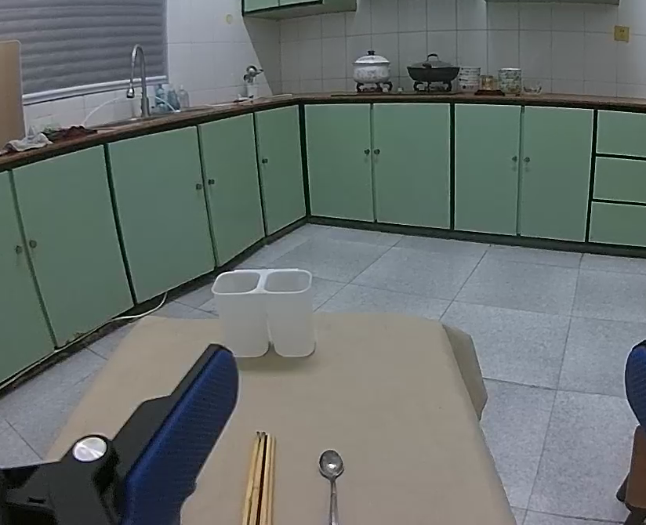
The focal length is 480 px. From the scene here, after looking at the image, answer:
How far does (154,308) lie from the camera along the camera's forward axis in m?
2.075

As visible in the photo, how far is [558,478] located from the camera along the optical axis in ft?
3.284

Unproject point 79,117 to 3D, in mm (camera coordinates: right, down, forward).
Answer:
(-1260, -664, 2129)

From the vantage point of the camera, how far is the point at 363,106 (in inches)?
101.24

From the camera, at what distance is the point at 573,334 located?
1572 mm

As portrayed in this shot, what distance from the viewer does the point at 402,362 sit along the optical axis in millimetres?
720

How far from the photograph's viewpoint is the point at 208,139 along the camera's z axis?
2176 mm

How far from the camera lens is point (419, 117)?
2.422m

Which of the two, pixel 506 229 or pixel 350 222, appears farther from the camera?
pixel 350 222

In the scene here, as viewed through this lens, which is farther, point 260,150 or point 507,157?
point 260,150

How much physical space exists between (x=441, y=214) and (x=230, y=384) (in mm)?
2543

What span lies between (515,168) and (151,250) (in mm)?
1784

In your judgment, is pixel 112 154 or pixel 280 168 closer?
pixel 112 154

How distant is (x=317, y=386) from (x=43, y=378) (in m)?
1.420

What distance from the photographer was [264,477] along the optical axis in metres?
0.522

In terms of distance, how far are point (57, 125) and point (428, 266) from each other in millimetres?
1948

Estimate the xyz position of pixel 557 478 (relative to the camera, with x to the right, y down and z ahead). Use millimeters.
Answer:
(539, 553, 1002)

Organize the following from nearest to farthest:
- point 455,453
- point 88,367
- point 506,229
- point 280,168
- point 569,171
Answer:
point 455,453 < point 88,367 < point 569,171 < point 506,229 < point 280,168

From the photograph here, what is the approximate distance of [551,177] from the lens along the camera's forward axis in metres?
2.166

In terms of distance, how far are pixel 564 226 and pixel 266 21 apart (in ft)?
8.038

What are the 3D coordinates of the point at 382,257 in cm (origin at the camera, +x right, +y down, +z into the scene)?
(30.5, -2.6, 245.0)

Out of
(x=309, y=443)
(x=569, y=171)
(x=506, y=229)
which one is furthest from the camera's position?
(x=506, y=229)

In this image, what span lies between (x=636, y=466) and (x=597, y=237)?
1722 millimetres
